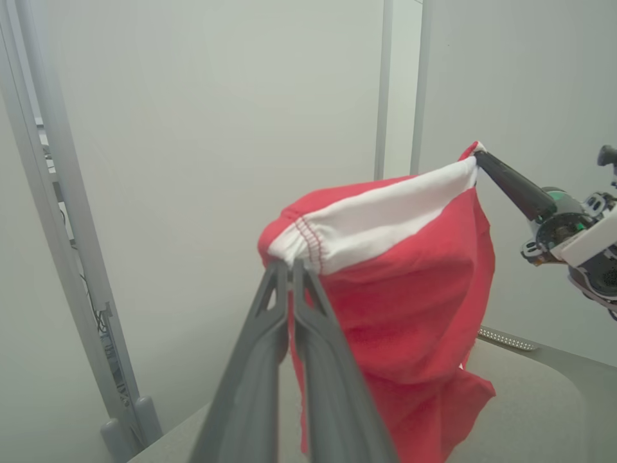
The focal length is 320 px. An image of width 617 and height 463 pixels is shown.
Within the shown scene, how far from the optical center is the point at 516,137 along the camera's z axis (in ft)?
2.405

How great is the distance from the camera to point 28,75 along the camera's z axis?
0.348 metres

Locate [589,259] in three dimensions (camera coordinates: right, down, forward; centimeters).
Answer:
(22.2, 2.2, 25.0)

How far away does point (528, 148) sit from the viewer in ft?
2.380

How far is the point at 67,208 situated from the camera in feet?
1.304

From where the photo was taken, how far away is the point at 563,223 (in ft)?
0.858

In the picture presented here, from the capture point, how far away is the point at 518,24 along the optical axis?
68.7 cm

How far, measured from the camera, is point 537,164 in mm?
714

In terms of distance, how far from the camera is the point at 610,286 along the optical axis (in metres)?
0.250

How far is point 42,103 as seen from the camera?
0.361 m
